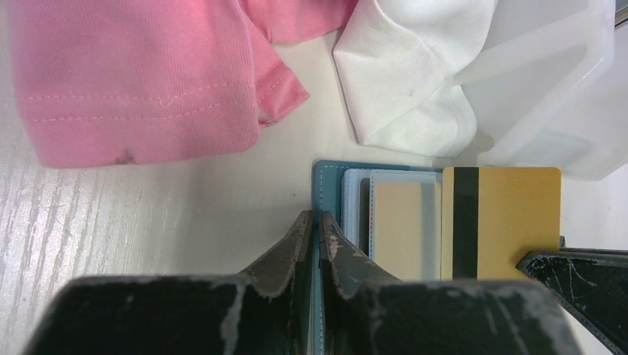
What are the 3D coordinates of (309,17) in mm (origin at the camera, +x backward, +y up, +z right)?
(-145, 74, -5)

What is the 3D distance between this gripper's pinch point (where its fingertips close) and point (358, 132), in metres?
0.047

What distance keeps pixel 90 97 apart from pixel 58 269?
0.205 feet

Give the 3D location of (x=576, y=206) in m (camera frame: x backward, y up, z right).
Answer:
(-0.266, -0.024, 0.217)

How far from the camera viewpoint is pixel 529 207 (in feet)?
0.499

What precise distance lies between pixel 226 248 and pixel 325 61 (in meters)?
0.099

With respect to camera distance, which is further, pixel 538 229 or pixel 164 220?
pixel 538 229

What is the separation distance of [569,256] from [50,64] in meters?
0.201

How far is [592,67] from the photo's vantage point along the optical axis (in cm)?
13.2

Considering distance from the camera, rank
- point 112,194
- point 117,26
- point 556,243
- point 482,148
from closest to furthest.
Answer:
point 117,26
point 112,194
point 556,243
point 482,148

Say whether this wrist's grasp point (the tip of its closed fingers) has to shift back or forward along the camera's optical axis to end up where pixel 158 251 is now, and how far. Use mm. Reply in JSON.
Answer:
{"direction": "back", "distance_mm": 27}

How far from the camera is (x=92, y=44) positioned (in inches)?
3.10

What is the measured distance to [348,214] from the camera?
0.153 meters

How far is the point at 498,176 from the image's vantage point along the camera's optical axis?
157 mm

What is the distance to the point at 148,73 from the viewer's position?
8.6 cm

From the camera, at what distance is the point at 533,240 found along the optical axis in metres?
0.152

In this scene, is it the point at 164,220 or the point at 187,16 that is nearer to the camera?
the point at 187,16

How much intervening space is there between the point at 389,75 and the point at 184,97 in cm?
10.4

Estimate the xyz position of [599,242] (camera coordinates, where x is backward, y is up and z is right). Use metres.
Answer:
(-0.284, -0.057, 0.251)

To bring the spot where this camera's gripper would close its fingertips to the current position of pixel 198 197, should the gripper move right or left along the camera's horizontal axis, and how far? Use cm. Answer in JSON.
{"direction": "left", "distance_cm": 4.7}

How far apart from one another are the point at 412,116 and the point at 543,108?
59 millimetres

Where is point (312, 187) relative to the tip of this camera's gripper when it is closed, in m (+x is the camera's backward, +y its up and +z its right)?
(-0.004, 0.014, -0.001)

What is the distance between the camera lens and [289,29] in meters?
0.140

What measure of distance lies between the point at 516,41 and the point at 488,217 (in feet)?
0.296

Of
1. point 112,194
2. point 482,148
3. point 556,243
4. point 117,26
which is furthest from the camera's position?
point 482,148

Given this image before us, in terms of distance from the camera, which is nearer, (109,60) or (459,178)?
(109,60)

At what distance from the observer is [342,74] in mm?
157
